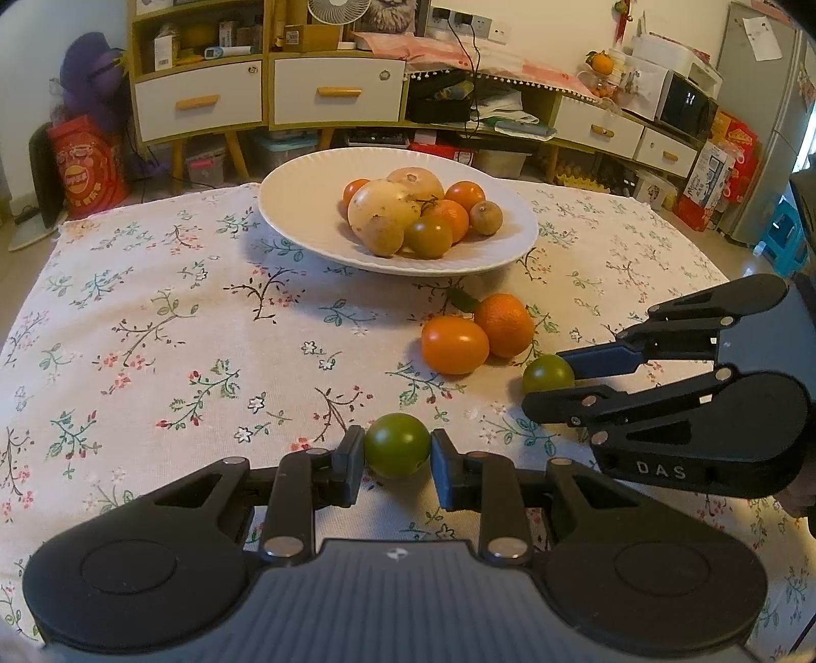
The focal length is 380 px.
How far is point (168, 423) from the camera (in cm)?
16.2
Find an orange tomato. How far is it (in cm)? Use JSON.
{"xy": [454, 345], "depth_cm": 19.5}
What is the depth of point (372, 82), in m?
0.855
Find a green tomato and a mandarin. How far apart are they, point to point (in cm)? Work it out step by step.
Green tomato: pixel (398, 445), depth ~ 14.1 cm
Mandarin: pixel (505, 325), depth ~ 20.3 cm
Gap across the image ~ 7.7 cm
Depth gap = 20.3 - 14.1 = 6.2 cm
Total distance = sqrt(gap across the image**2 + depth gap**2) = sqrt(7.7**2 + 6.2**2) = 9.9 cm
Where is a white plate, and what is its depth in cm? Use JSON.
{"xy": [286, 204], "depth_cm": 25.3}
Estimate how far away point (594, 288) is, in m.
0.278
